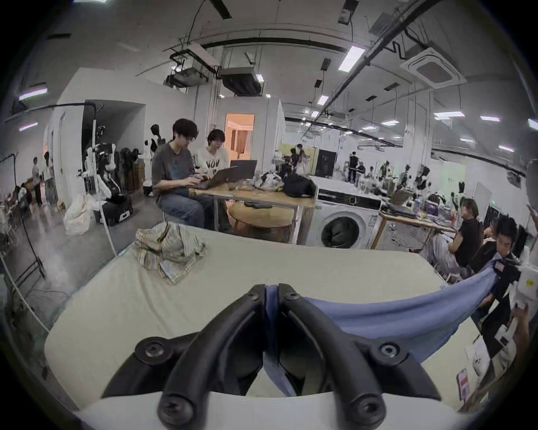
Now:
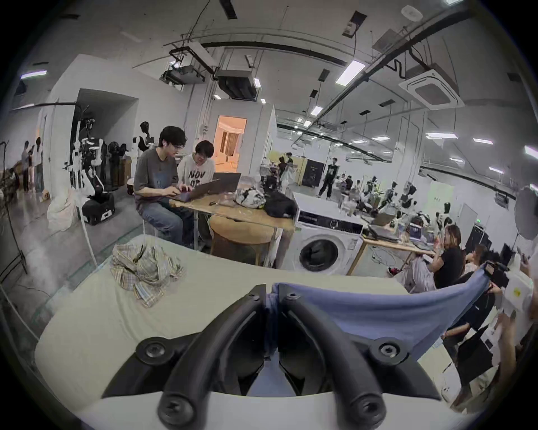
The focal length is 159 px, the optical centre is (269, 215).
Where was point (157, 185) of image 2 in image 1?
[175, 177]
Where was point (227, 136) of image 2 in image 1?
[236, 134]
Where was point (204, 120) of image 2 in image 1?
[213, 119]
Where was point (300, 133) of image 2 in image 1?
[309, 125]
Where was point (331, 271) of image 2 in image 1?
[354, 248]
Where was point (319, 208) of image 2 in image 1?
[336, 188]
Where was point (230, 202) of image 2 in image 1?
[249, 187]
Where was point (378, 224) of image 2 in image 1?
[395, 203]
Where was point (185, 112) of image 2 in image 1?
[193, 114]
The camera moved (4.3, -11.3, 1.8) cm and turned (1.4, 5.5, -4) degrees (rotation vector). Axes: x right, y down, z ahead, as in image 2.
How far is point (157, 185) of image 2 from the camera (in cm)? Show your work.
Match in image 1: (175, 177)
Lens distortion: too large to triangulate
Depth ≈ 118.3 cm
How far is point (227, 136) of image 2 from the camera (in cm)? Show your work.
Match in image 1: (236, 134)
Lens distortion: too large to triangulate
Depth ≈ 536.4 cm
